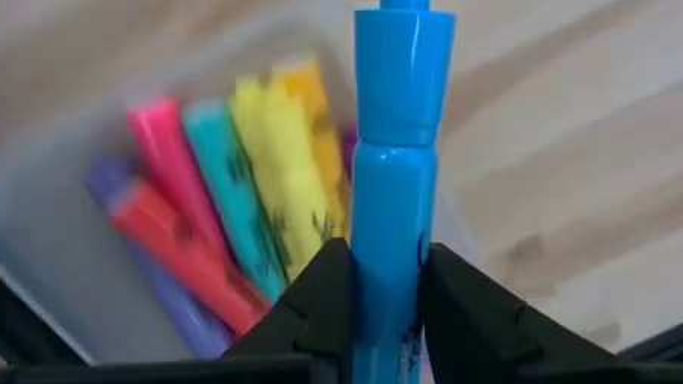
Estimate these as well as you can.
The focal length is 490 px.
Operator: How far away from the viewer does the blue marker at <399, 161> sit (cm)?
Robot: 8.5 cm
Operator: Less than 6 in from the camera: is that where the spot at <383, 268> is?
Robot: yes
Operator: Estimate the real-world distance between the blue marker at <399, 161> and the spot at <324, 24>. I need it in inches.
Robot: 4.7 in
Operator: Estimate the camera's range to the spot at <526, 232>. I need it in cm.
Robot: 23.8 cm
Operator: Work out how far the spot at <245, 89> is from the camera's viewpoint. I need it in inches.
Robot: 7.1 in
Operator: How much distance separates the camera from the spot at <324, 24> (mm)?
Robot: 188 mm
